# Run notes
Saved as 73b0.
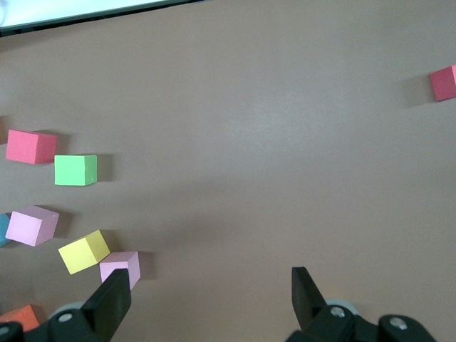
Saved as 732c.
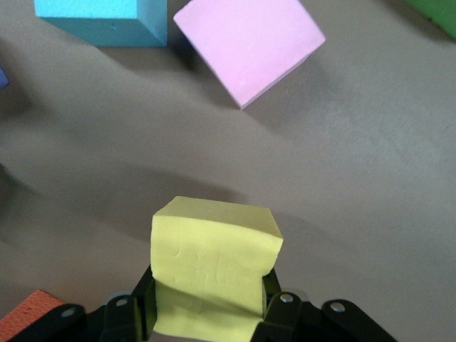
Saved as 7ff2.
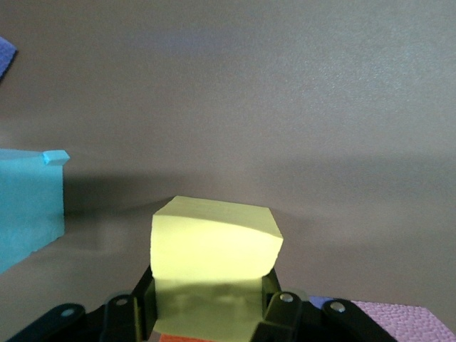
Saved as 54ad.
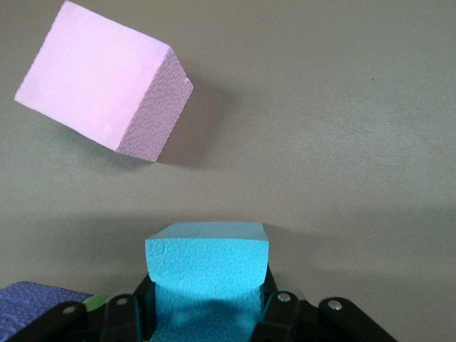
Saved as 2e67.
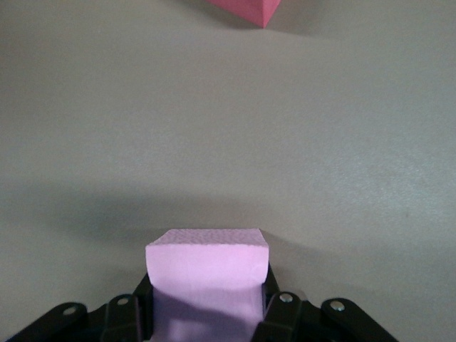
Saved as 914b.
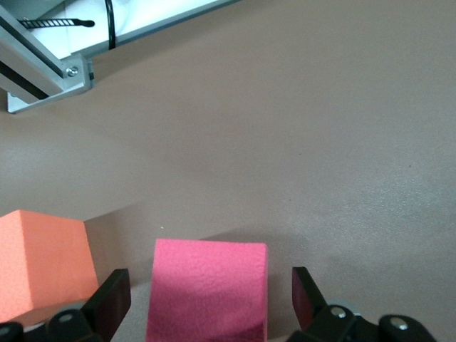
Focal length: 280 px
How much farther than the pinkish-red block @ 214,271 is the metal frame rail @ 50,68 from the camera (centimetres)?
Depth difference is 11.0 cm.
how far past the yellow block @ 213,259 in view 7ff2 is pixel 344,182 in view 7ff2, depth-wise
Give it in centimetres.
Around 5.9 cm, I think.
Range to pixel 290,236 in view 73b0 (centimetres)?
Looks like 61.0 cm.
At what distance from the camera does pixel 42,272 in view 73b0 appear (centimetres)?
62.7 cm, roughly.
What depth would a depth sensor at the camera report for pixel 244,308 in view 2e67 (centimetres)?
Estimated at 12.3 cm.
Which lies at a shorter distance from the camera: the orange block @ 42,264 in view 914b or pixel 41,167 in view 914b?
The orange block @ 42,264 in view 914b is nearer the lens.
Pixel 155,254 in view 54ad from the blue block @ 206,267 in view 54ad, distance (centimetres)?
Estimated: 2.4 cm.
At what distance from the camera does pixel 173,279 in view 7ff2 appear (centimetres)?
Roughly 13.1 cm.
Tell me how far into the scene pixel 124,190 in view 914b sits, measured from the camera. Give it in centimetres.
Roughly 22.8 cm from the viewpoint.
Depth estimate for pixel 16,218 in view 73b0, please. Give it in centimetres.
It's 55.8 cm away.
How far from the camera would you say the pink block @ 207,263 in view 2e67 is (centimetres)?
12.4 cm, roughly.
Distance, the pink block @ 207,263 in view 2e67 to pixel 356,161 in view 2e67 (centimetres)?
Roughly 11.9 cm in a straight line.
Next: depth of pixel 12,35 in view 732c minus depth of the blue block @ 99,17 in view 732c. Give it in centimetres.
That's about 6.3 cm.
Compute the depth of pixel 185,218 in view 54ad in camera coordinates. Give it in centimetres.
18.6 cm or so.
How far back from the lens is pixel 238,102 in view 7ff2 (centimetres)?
Somewhere near 18.1 cm.
